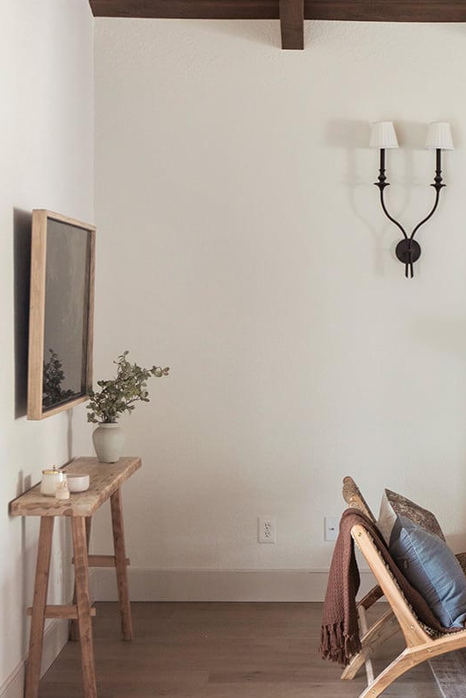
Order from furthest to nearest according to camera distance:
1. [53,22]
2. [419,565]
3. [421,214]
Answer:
[421,214], [53,22], [419,565]

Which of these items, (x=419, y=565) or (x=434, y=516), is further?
(x=434, y=516)

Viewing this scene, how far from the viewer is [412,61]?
17.0 ft

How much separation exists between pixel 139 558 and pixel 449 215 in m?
2.34

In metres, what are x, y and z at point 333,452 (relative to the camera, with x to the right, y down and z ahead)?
(0.51, 0.53, 5.27)

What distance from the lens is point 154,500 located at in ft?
17.5

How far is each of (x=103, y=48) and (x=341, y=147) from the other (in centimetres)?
129

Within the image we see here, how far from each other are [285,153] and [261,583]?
2.17 m

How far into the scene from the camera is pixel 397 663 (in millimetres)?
3659

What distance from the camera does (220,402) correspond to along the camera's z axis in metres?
5.29

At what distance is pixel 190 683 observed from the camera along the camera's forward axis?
13.6ft

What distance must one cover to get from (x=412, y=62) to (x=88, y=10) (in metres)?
1.62

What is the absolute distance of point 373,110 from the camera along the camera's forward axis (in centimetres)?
521

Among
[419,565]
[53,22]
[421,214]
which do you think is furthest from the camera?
[421,214]

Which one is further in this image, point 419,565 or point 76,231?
point 76,231

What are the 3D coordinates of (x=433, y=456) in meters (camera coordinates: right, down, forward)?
(1.02, 0.55, 5.25)

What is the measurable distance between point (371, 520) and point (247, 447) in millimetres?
1618

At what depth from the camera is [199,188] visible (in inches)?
208

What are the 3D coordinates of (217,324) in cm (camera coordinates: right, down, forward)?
(-8, -12, 529)

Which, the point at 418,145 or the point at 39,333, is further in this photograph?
the point at 418,145

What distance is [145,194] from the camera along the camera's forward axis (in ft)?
17.4

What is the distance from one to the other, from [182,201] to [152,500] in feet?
4.97

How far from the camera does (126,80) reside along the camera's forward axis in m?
5.28
